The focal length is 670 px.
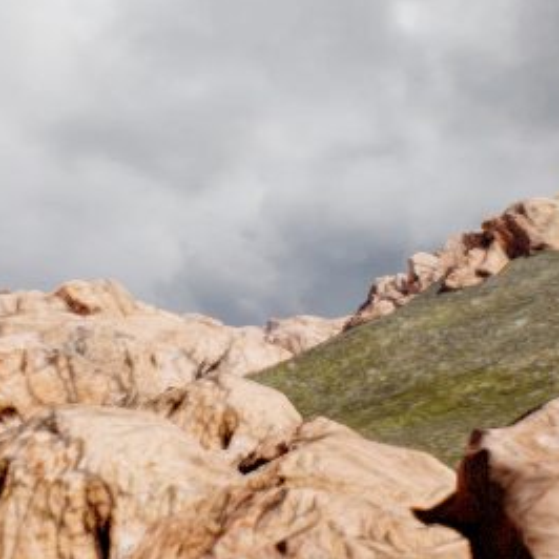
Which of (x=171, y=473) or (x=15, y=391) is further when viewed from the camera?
(x=15, y=391)

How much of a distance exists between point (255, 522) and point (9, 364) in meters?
65.5

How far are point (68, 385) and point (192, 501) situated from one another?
57.9 metres

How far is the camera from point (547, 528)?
419 inches

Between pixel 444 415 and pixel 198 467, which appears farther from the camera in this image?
pixel 444 415

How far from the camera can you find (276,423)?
1437 inches

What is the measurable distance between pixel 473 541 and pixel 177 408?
90.9ft

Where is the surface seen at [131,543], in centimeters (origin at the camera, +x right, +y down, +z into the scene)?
(-440, 780, 1974)

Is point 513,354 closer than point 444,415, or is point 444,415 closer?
point 444,415

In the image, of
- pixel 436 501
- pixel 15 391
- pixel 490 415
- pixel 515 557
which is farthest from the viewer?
pixel 15 391

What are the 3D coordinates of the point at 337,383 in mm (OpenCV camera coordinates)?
(6528, 12459, 79839)

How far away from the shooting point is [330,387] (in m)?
79.1

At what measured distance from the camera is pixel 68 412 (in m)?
25.0

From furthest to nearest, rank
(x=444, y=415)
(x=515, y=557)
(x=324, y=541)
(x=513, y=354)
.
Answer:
1. (x=513, y=354)
2. (x=444, y=415)
3. (x=324, y=541)
4. (x=515, y=557)

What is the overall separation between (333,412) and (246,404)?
26.6 metres

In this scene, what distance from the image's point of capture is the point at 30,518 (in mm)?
21298

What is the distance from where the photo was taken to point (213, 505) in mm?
18563

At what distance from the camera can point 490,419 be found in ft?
118

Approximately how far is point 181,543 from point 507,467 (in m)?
8.99

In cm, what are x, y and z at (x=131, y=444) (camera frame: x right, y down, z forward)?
(-526, 586, 2349)

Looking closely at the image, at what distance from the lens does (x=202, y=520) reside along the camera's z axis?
18.4 meters

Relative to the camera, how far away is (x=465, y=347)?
79.3 m

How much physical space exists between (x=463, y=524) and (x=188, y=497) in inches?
377
